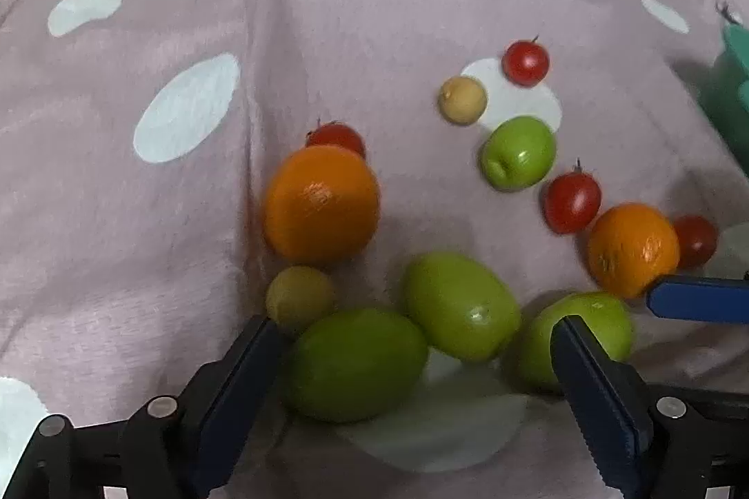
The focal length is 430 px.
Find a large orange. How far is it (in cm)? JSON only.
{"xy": [321, 202], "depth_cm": 14.3}
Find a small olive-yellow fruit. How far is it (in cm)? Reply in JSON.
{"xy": [301, 298], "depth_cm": 13.7}
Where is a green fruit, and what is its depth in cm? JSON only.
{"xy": [354, 364], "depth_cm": 11.5}
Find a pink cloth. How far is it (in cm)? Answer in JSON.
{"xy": [145, 253], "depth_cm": 14.1}
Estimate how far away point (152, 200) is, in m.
0.158
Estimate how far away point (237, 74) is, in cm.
18.3
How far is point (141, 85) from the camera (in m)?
0.202
